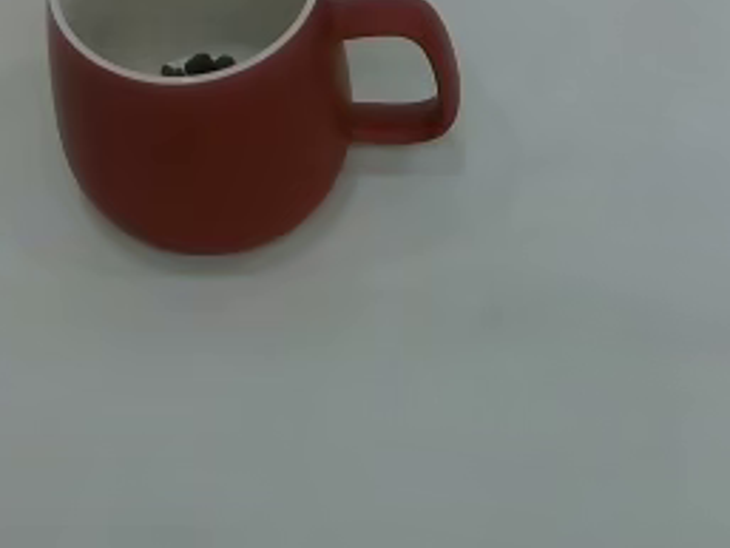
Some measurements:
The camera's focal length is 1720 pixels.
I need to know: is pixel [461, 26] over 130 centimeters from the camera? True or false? False
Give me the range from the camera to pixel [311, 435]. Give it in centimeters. 52.5 centimeters
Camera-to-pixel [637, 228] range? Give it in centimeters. 56.3 centimeters
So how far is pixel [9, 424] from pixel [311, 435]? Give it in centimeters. 9.3 centimeters
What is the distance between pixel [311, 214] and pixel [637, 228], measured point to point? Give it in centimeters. 10.6 centimeters
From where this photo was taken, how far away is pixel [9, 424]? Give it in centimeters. 52.9 centimeters
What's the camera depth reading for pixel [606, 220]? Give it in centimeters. 56.5 centimeters
